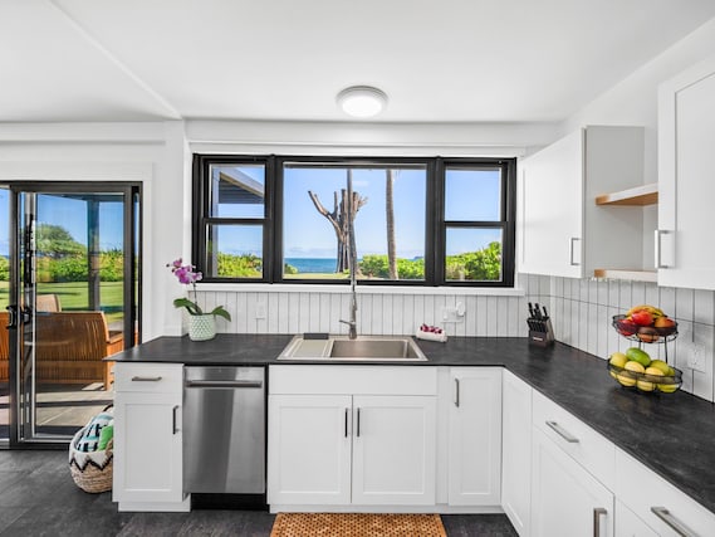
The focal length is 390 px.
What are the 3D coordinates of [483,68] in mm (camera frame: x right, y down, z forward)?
(634, -1009, 1976)

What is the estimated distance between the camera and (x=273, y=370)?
2.13 meters

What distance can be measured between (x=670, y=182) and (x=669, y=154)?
10 cm

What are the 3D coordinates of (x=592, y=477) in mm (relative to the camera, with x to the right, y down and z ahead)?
(807, 717, 1348)

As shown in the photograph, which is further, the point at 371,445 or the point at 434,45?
the point at 371,445

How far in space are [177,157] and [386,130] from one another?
1.47 m

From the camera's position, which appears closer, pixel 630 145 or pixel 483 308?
pixel 630 145

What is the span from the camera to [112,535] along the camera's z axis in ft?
6.60

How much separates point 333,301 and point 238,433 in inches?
42.5

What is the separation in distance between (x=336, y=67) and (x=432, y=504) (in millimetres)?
2379

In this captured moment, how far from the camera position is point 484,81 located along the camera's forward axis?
211 cm

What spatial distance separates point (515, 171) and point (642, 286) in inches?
47.4

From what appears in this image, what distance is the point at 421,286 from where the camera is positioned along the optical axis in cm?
286

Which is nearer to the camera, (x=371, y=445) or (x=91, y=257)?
(x=371, y=445)

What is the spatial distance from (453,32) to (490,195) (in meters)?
1.44

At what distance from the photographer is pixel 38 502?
2.25 meters

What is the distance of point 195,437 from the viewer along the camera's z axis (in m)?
2.12

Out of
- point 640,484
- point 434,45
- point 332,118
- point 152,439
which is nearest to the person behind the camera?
point 640,484

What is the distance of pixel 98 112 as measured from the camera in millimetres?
2556

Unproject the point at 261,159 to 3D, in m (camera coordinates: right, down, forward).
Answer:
(-0.71, -0.81, 2.87)

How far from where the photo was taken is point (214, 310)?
271 centimetres

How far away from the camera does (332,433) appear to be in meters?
2.13

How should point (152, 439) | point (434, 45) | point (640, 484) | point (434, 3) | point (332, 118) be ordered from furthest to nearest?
point (332, 118)
point (152, 439)
point (434, 45)
point (434, 3)
point (640, 484)
